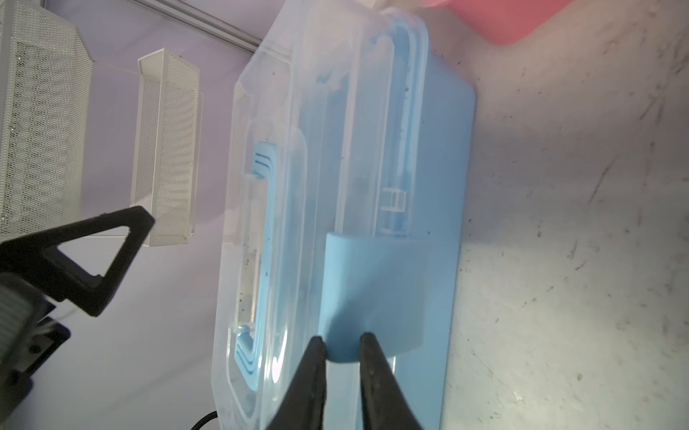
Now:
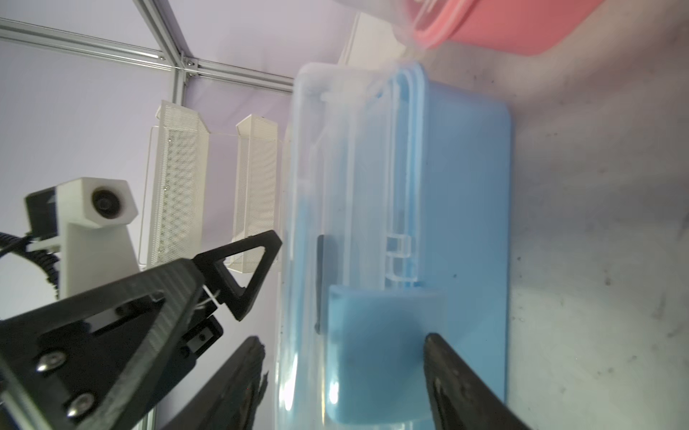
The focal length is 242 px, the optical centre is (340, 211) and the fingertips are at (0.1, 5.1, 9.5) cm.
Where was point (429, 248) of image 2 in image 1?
[414, 207]
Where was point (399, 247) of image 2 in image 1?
[394, 202]
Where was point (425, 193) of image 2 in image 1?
[418, 152]
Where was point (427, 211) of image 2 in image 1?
[416, 172]
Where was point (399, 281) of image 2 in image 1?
[389, 233]
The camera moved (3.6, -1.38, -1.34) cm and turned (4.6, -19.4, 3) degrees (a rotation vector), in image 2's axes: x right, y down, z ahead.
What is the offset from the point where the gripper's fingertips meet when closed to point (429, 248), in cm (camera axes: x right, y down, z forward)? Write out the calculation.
Match in image 1: (414, 207)
Lens distortion: small
Without the rotation = (414, 207) rotated by (-4.6, 19.4, -3) degrees = (519, 221)
Disparity in x = 519 − 429 = 90 px
Pixels from centre = 519 − 340 = 179 px
Depth = (focal length × move right − pixels from centre × move ahead) ÷ disparity = (242 × 3.6 − 179 × (-1.34)) ÷ 90 = (871.2 − (-239.86)) ÷ 90 = 1111.06 ÷ 90 = 12.3 cm
Right of the camera ≈ 4.5 cm
Down from the camera ≈ 1.7 cm
From the fingertips = (right, down, depth) − fingertips = (4.5, 1.7, 12.3) − (0.1, 5.1, 9.5) = (4.4, -3.4, 2.8) cm
Between the fingers? no
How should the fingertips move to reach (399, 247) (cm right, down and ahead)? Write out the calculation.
Match in image 1: (394, 202)
Lens distortion: small
Without the rotation = (394, 202) rotated by (-4.6, 19.4, -3) degrees = (491, 216)
Disparity in x = 491 − 399 = 92 px
Pixels from centre = 491 − 340 = 151 px
Depth = (focal length × move right − pixels from centre × move ahead) ÷ disparity = (242 × 3.6 − 151 × (-1.34)) ÷ 92 = (871.2 − (-202.34)) ÷ 92 = 1073.54 ÷ 92 = 11.7 cm
Right of the camera = (x − centre x) × depth ÷ focal length = (399 − 340) × 11.7 ÷ 242 = 2.9 cm
Down from the camera = (y − centre y) × depth ÷ focal length = (247 − 211) × 11.7 ÷ 242 = 1.7 cm
From the fingertips = (right, down, depth) − fingertips = (2.9, 1.7, 11.7) − (0.1, 5.1, 9.5) = (2.8, -3.4, 2.2) cm
Between the fingers? no
